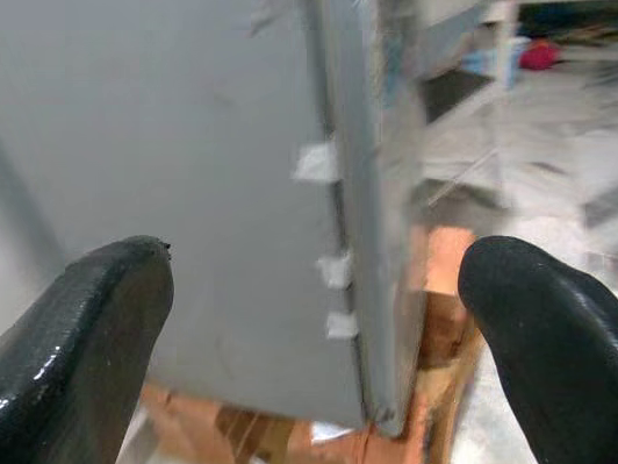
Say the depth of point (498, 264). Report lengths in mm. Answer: 96 millimetres
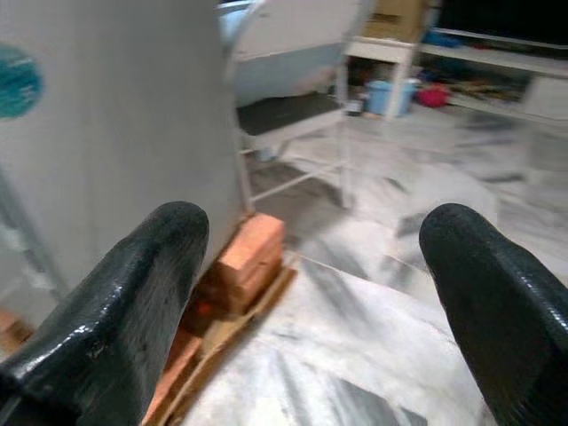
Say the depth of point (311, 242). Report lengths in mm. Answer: 1183 millimetres
